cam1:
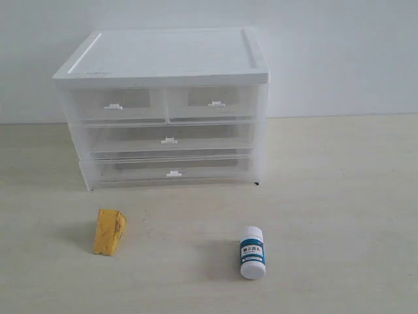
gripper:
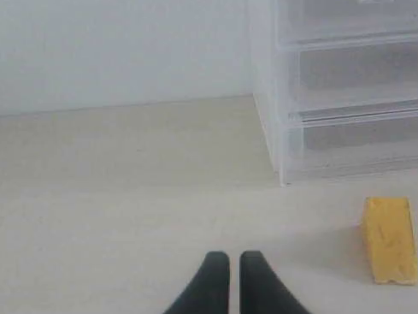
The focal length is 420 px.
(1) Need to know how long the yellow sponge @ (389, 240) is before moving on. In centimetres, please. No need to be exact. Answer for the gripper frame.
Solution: 7 cm.
